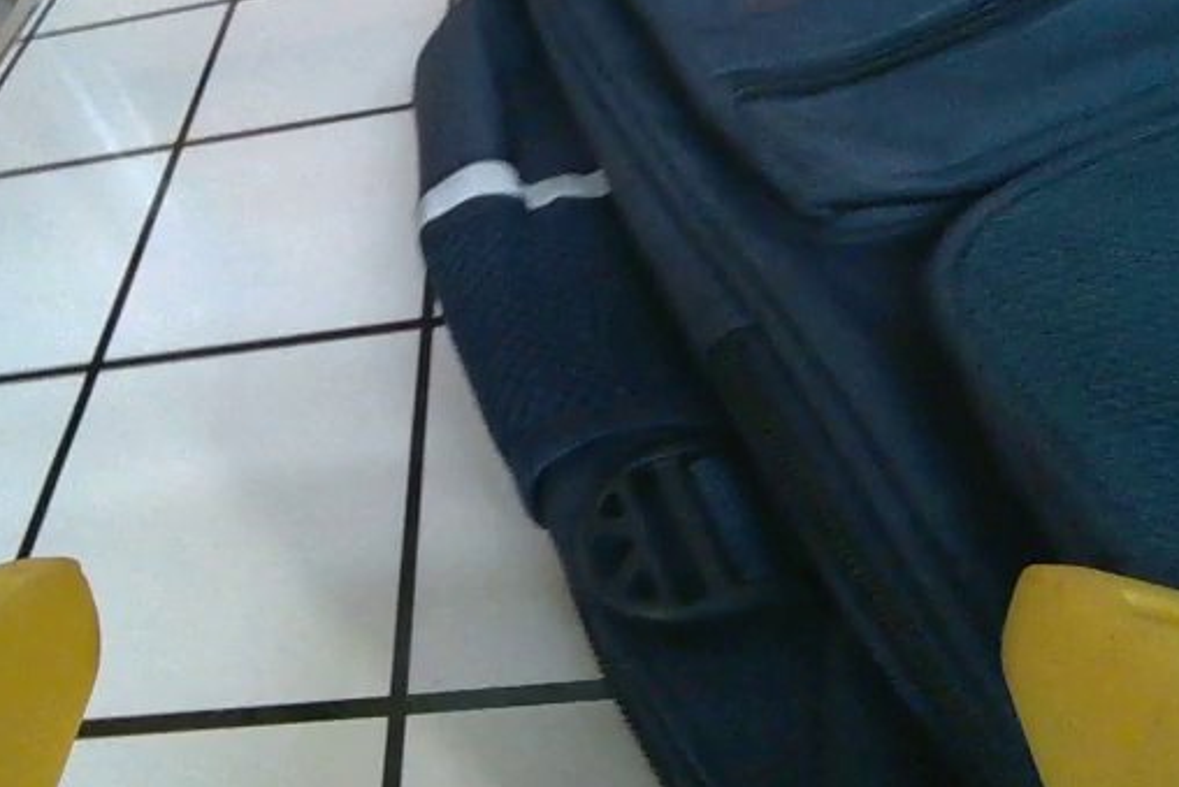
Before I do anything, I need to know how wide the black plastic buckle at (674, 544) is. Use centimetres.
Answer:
3.2cm
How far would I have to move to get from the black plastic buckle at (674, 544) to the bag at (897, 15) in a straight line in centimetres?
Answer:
12.2cm
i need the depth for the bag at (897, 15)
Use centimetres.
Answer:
19.6cm
